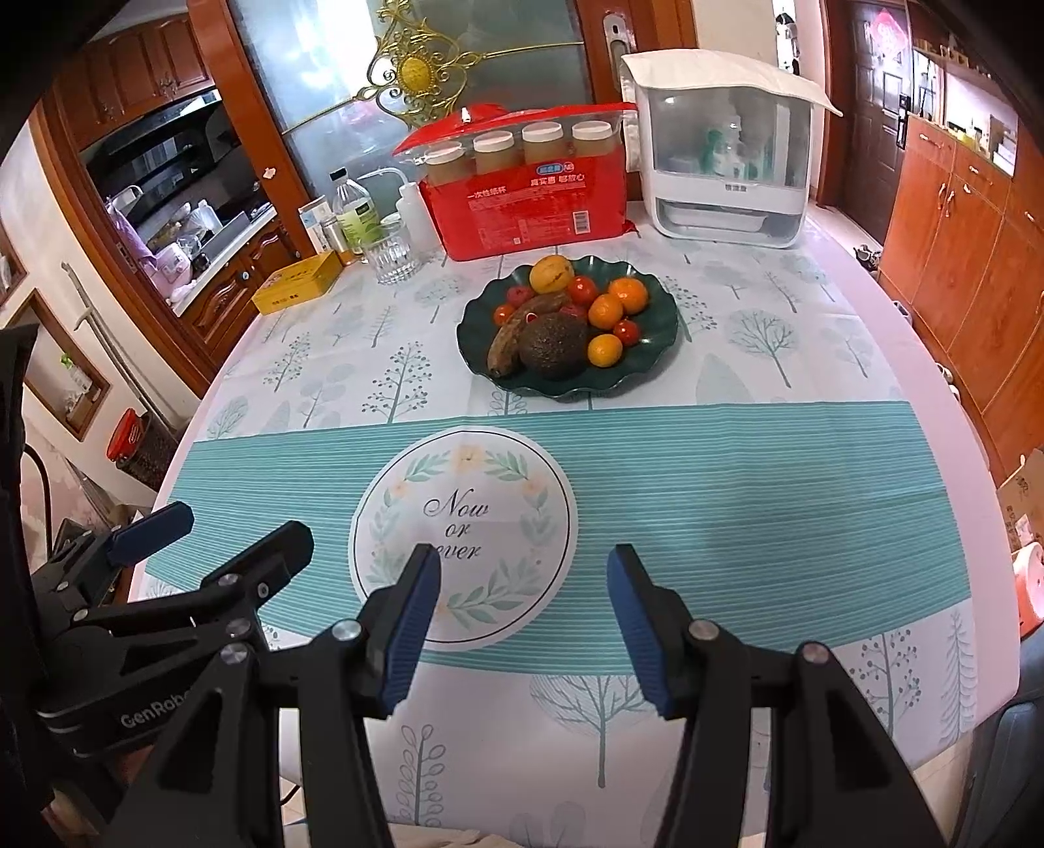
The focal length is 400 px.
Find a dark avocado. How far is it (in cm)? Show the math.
Pixel: (552, 342)
Edges: (552, 379), (554, 312)
Size in pixels = sqrt((554 - 552)**2 + (379 - 312)**2) = 67 px
Actual size ~ 6.5 cm
Depth = focal length * actual size / size in pixels = 400 * 6.5 / 67 = 38.8 cm
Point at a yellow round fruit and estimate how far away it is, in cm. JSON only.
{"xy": [552, 272], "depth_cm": 43.2}
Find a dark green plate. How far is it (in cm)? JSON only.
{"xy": [658, 325], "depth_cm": 39.5}
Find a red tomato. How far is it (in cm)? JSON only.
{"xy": [625, 331], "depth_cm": 38.7}
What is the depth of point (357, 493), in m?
0.367
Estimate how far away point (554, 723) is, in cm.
22.7
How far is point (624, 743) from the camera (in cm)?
20.9
